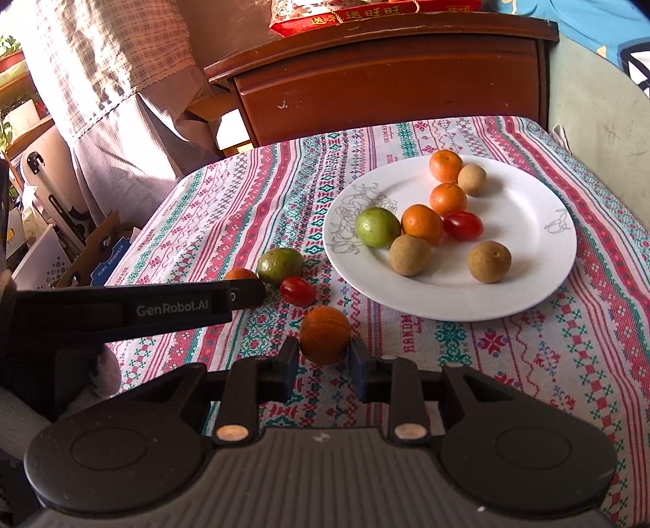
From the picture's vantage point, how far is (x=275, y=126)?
41.1cm

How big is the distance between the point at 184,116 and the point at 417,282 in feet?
1.953

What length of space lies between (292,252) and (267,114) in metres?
0.287

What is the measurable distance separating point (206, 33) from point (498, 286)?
0.925 meters

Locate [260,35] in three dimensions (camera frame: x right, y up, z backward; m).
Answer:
(-0.164, 0.641, -0.622)

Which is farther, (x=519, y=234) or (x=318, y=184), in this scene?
(x=318, y=184)

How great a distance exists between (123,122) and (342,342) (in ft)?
2.043

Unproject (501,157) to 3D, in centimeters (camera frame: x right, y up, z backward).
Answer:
(20.3, 12.9, -27.8)

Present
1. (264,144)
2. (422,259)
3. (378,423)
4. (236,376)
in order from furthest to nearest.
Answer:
(264,144) → (422,259) → (378,423) → (236,376)

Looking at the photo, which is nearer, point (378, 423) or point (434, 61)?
point (378, 423)

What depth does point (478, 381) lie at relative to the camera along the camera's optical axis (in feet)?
0.242

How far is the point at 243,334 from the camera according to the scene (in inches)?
8.07

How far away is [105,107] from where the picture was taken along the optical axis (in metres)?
0.424

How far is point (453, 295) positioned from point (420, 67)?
1.028ft

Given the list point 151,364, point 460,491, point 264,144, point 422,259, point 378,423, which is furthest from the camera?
point 264,144

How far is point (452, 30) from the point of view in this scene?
249 millimetres

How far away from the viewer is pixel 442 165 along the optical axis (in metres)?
0.246

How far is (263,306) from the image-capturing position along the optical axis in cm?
22.0

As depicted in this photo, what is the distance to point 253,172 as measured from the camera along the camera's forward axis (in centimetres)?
39.5

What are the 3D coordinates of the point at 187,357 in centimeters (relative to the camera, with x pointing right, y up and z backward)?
(-9.9, -6.3, -20.2)

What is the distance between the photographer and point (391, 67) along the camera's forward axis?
31.6 centimetres

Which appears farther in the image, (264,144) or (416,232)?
(264,144)

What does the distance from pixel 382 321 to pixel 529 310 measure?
0.317 ft
